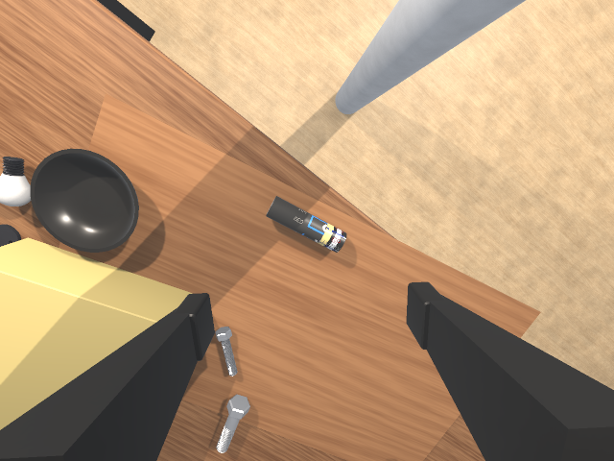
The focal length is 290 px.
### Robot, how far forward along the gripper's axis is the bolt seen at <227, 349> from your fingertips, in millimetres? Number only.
136

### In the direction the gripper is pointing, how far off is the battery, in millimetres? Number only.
127

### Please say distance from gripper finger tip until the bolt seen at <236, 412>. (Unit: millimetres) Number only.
230

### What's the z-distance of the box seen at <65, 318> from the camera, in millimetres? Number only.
210

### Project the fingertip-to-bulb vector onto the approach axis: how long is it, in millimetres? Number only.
128

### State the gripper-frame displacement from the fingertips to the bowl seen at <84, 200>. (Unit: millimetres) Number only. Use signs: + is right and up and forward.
-175, 17, 140

